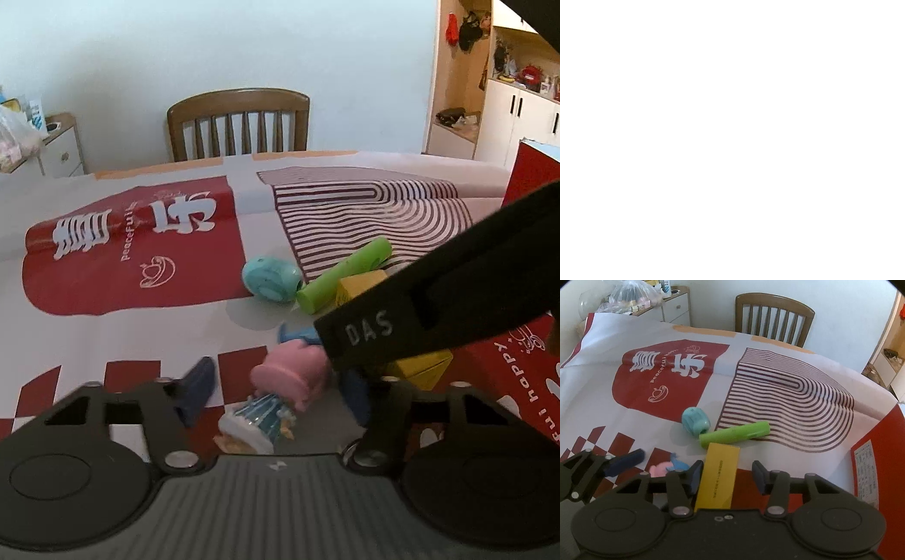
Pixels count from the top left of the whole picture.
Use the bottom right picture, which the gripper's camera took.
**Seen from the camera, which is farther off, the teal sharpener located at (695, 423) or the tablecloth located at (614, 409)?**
the tablecloth

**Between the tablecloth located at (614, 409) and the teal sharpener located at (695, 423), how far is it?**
156 mm

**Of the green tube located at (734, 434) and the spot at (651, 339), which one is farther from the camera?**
the spot at (651, 339)

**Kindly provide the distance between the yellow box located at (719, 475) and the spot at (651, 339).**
389 mm

